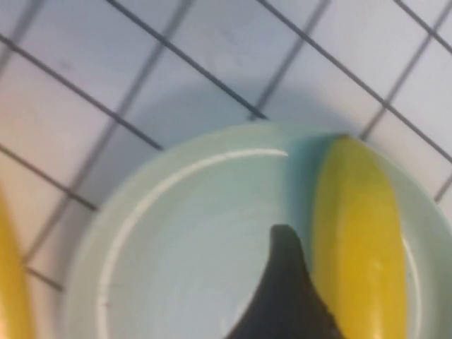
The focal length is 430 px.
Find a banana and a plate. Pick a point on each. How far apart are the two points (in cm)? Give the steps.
Banana: at (358, 268), depth ≈ 16.8 cm
Plate: at (171, 258), depth ≈ 19.4 cm
Offset in the image plane ≈ 7.6 cm
Depth offset = 19.4 - 16.8 = 2.6 cm
Straight-line distance = √(offset in the image plane² + depth offset²) = √(7.6² + 2.6²) = 8.0 cm
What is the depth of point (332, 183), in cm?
18.5
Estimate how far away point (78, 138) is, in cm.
18.7
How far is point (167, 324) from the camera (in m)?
0.198
